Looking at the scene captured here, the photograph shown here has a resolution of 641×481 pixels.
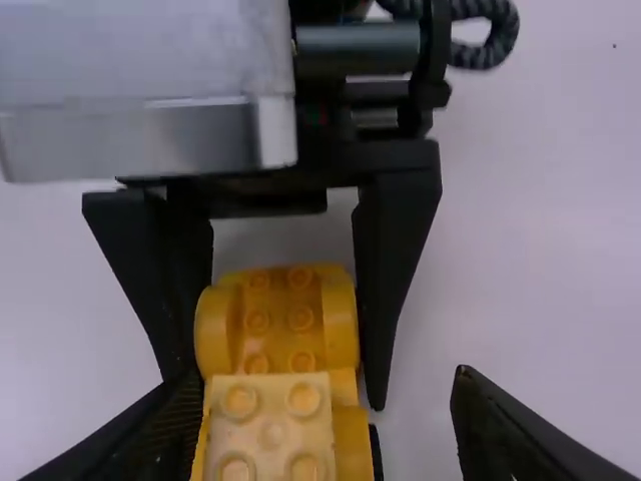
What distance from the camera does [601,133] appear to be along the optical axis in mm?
218

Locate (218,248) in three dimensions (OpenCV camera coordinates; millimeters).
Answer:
(-49, 1, 187)

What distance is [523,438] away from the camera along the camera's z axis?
0.061m

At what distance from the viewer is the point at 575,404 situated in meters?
0.142

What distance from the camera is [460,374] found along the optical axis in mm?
90

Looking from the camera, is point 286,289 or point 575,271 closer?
point 286,289

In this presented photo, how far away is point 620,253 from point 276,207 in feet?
0.509

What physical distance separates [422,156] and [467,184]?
0.103 meters

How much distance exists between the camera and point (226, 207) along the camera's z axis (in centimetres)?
16.0

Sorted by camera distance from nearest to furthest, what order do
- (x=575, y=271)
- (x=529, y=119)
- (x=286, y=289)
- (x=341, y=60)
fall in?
(x=341, y=60) < (x=286, y=289) < (x=575, y=271) < (x=529, y=119)

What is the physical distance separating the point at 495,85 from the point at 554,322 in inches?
6.21

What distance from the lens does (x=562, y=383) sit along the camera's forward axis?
0.478 ft

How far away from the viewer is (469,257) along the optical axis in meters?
0.178

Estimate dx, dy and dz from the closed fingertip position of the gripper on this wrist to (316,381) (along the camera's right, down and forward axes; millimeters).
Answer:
(-2, 4, 16)

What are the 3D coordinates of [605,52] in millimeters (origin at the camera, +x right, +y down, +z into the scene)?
(189, -128, 259)

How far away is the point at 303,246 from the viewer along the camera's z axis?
0.610 feet

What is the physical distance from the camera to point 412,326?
161 mm

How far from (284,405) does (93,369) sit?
9.6cm

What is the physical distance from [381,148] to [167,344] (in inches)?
3.43

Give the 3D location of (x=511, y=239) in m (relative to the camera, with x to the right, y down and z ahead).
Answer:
(0.088, -0.002, 0.182)

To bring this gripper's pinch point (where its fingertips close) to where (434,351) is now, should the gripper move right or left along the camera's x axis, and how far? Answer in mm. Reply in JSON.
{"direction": "right", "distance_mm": 44}

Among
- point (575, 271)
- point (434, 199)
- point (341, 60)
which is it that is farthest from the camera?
point (575, 271)

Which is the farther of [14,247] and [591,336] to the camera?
[14,247]

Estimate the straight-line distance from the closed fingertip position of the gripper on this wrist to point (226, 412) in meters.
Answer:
0.032

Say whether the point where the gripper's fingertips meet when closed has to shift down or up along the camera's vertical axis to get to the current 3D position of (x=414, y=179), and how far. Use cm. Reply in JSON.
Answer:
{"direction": "up", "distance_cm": 5.3}

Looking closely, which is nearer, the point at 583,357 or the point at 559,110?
the point at 583,357

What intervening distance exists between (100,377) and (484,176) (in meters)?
0.200
